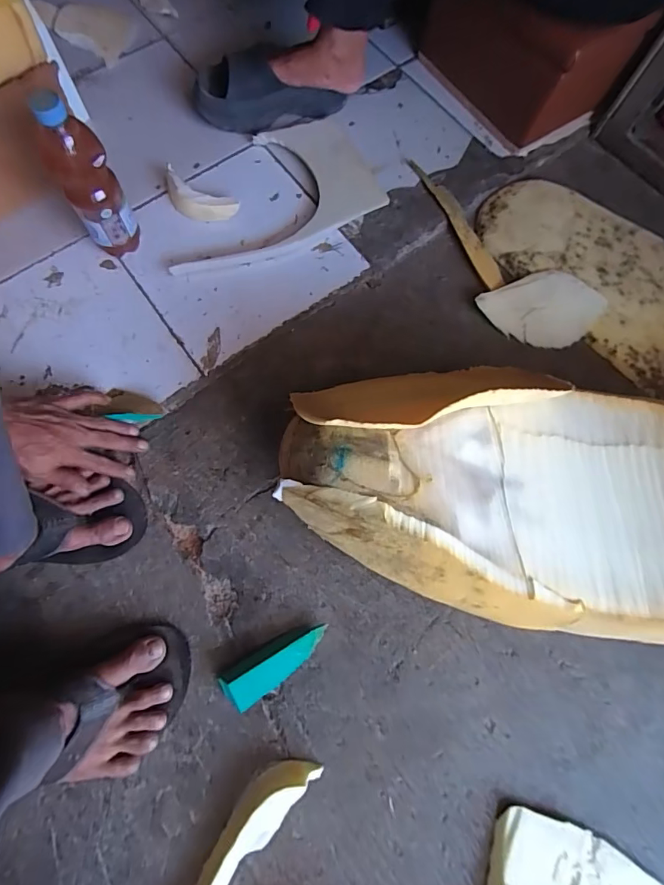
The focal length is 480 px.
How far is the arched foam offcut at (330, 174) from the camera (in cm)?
73.4
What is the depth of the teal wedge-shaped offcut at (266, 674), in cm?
52.8
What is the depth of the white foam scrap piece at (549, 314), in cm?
69.7
